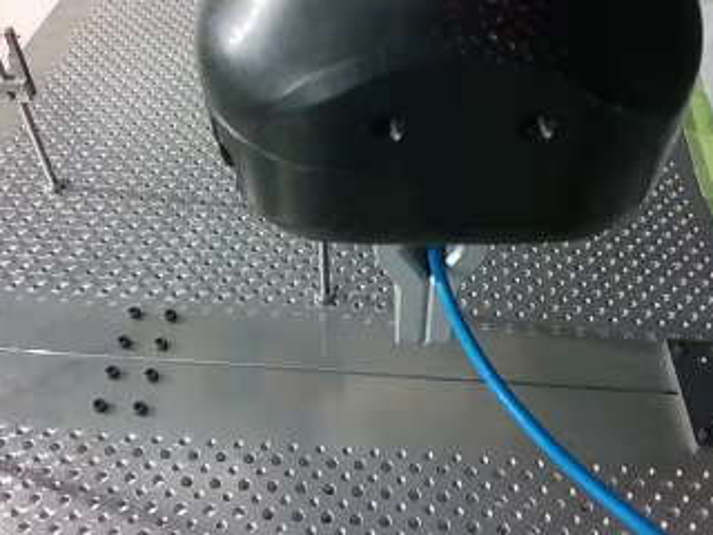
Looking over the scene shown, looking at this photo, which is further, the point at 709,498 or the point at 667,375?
the point at 667,375

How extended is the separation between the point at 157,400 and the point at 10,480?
0.110m

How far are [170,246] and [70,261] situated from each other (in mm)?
88

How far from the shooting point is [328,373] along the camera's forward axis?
54.2 cm

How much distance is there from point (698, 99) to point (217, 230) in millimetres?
592

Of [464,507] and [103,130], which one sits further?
[103,130]

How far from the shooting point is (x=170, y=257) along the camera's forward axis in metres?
0.626

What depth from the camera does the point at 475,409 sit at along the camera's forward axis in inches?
20.34

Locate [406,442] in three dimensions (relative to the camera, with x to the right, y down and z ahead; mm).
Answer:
(37, 130, 497)

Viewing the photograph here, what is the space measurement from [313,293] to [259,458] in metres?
0.163

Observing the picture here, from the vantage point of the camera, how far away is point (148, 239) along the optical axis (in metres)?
0.640

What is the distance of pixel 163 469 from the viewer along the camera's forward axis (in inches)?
18.95

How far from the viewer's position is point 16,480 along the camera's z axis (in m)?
0.475

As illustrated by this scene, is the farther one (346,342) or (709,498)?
(346,342)

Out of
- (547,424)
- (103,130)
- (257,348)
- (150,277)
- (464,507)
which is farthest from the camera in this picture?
(103,130)

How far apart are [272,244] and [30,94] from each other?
24.5 centimetres

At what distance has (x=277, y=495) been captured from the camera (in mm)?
467

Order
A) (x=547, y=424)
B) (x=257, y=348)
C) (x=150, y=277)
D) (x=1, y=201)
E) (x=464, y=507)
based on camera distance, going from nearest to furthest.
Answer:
1. (x=464, y=507)
2. (x=547, y=424)
3. (x=257, y=348)
4. (x=150, y=277)
5. (x=1, y=201)

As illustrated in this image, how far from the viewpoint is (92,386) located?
0.529 metres

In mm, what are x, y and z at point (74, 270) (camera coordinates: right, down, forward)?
(-252, 3, 613)

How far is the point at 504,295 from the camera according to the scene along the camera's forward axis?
1.951 feet

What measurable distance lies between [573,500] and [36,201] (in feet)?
1.824

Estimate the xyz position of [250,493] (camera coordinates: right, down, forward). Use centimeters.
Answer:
(-7.4, 15.7, 46.9)
